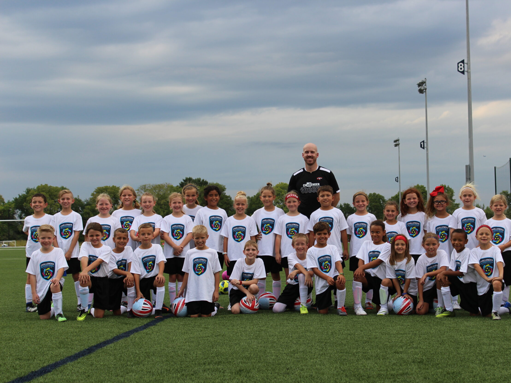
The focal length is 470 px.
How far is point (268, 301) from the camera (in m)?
6.402
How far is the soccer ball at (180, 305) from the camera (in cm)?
589.1
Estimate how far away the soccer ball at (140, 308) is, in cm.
578.5
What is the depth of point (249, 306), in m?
6.023
